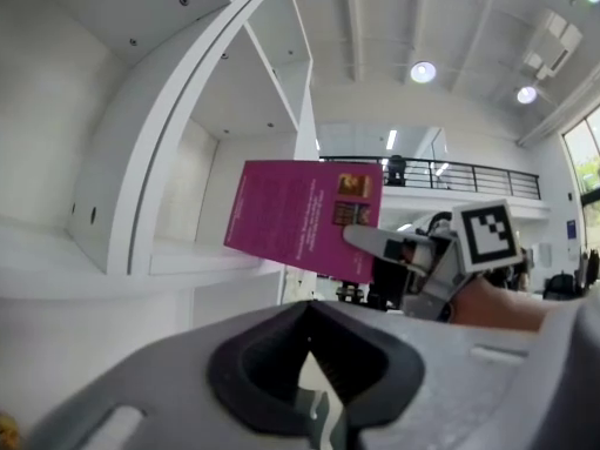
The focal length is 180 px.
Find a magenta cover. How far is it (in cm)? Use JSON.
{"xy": [292, 208], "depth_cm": 23.6}
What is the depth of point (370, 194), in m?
0.207
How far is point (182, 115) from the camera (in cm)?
11.8
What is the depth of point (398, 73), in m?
2.998
